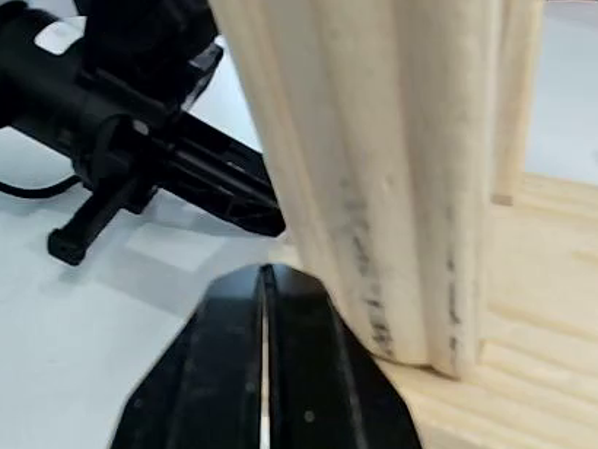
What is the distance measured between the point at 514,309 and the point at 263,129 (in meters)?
0.100

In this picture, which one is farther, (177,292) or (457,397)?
(177,292)

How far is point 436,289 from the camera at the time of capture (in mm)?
98

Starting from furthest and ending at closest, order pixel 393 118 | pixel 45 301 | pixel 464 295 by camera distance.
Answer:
pixel 45 301
pixel 464 295
pixel 393 118

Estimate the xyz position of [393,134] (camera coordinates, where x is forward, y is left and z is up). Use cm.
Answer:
(7.7, -1.5, 1.5)

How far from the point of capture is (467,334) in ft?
0.353

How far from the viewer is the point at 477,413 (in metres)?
0.110

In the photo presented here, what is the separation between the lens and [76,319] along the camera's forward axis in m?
0.155

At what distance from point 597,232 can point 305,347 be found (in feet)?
0.488

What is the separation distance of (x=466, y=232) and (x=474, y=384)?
2.02 inches

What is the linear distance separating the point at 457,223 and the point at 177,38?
11.8 centimetres

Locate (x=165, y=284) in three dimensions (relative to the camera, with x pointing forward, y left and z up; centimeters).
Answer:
(17.1, 5.3, -2.4)

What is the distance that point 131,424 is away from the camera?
57 millimetres

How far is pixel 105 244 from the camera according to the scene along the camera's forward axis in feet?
0.634

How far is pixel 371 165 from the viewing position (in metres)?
0.081

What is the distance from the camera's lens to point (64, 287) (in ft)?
0.553

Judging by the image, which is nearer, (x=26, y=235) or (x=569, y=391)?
(x=569, y=391)

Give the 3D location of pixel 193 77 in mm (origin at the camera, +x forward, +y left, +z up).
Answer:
(172, 41, 56)

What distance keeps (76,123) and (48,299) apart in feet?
0.226

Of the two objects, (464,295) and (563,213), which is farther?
(563,213)

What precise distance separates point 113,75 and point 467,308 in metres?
0.143

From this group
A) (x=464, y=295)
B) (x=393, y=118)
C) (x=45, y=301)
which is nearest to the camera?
(x=393, y=118)

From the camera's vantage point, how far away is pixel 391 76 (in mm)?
70
